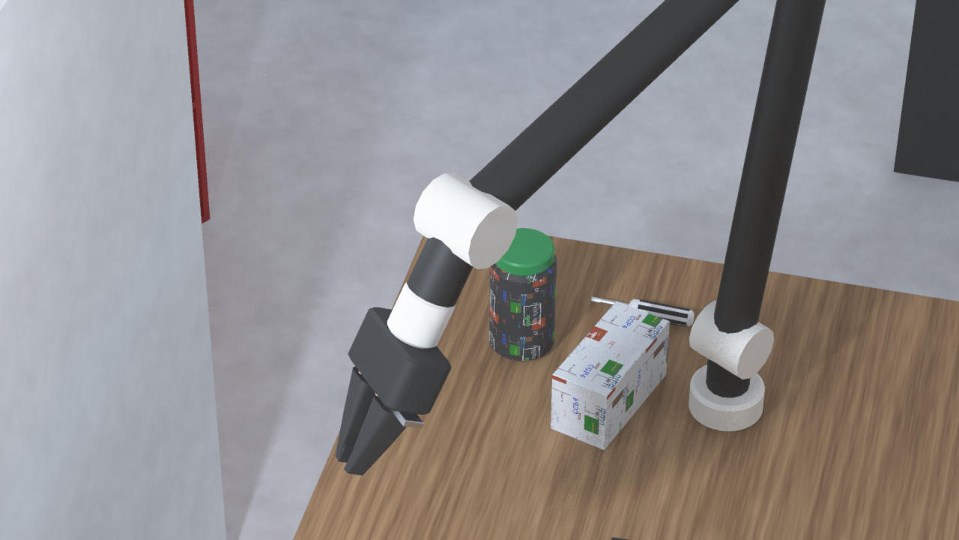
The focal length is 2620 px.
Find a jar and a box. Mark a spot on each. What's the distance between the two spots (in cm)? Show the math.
Jar: pixel (524, 298), depth: about 268.5 cm
Box: pixel (609, 375), depth: about 261.9 cm
Difference in the image plane: about 11.4 cm
Depth difference = 268.5 - 261.9 = 6.6 cm
Distance = sqrt(difference in the image plane^2 + depth difference^2) = sqrt(11.4^2 + 6.6^2) = 13.2 cm
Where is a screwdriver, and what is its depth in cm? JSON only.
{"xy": [658, 310], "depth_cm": 278.6}
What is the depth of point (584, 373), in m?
2.622
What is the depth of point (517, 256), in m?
2.673
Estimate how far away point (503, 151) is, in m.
2.163
